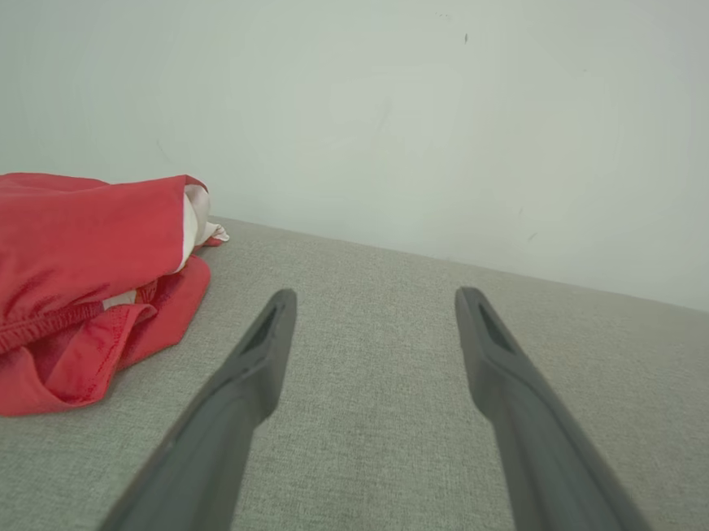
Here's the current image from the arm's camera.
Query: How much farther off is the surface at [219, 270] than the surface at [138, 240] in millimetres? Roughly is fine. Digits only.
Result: 95
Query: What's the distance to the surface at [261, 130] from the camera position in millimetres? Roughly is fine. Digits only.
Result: 596
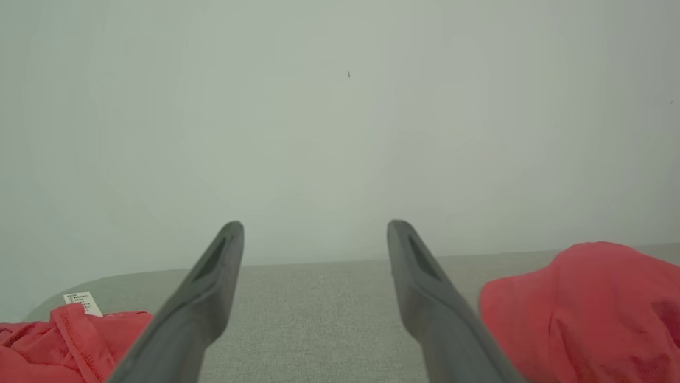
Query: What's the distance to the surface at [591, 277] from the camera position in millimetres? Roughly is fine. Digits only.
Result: 284
